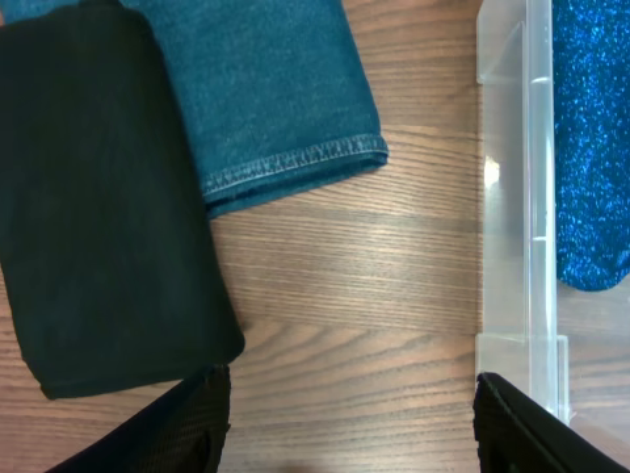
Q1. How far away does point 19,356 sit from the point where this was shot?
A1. about 330 millimetres

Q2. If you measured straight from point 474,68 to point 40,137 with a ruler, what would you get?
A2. about 313 millimetres

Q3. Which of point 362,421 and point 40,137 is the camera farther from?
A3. point 362,421

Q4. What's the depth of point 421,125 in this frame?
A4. about 338 millimetres

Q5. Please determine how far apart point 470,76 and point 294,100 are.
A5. about 157 millimetres

